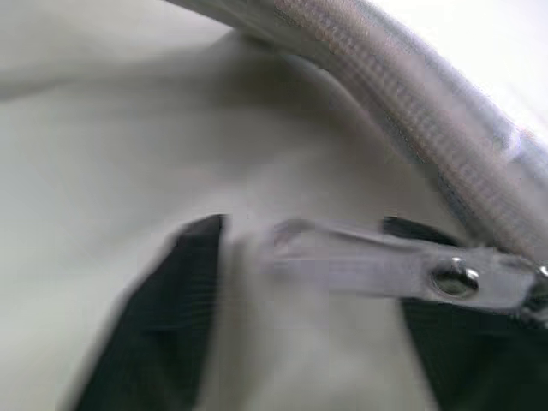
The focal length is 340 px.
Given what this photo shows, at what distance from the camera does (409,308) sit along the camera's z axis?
0.07 meters

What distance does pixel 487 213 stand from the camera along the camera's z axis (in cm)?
6.6

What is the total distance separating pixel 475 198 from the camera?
6.6cm

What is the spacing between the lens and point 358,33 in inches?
2.77

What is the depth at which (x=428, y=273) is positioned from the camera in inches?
2.61

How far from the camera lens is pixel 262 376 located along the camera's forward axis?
0.256ft

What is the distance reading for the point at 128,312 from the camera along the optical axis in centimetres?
6.5

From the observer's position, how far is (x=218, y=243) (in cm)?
8.0
